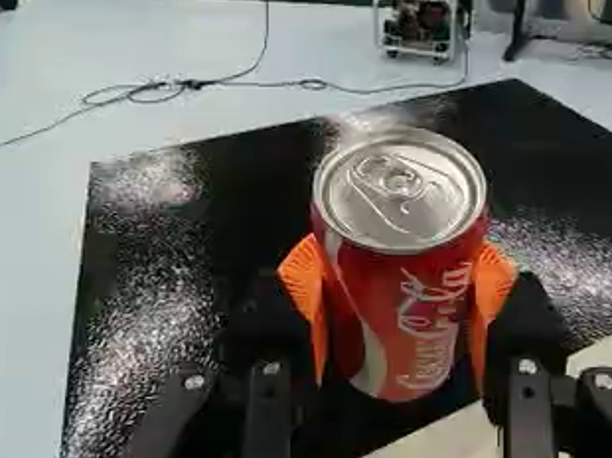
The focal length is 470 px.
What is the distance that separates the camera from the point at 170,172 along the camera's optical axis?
0.43 meters

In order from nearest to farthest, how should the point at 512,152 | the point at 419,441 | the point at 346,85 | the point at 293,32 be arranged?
1. the point at 419,441
2. the point at 512,152
3. the point at 346,85
4. the point at 293,32

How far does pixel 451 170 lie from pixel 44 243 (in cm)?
179.5

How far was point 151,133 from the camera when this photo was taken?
7.575 feet

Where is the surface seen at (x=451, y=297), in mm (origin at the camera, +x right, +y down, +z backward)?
(47, 22, -152)

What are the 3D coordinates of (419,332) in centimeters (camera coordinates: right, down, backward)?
(3.9, 3.6, -16.4)

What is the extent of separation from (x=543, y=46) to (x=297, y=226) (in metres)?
3.29

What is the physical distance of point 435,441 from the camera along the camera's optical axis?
22.3cm

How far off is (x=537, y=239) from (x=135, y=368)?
26.2 centimetres

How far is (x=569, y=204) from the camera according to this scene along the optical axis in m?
0.34

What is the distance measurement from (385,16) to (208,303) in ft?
9.95

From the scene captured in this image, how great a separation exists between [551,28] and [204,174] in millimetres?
3398

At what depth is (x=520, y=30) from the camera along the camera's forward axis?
2.76 metres

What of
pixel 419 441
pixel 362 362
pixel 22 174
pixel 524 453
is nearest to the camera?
pixel 524 453

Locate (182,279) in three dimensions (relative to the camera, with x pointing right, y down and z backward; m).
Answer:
(-0.076, 0.031, -0.332)

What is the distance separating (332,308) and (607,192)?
302mm

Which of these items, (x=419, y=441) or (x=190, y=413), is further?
(x=419, y=441)

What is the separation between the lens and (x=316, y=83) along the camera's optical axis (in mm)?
2654

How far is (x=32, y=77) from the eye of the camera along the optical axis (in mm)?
2956

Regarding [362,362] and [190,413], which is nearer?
[190,413]

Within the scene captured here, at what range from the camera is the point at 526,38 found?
3051mm

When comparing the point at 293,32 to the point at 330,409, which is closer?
the point at 330,409

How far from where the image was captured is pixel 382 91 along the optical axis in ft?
8.24
